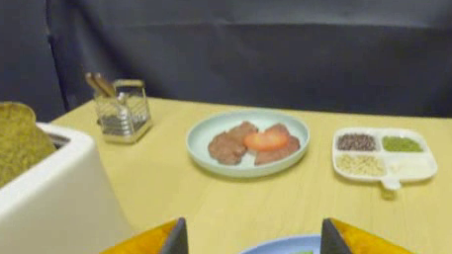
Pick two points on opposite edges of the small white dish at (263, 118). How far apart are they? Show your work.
Physical size ≈ 20.3 cm
Opposite edges: (187, 143), (308, 143)
Apparent size = 308 − 187 = 121 px
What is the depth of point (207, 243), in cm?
30.4
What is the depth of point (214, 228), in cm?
33.1
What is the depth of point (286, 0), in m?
0.73
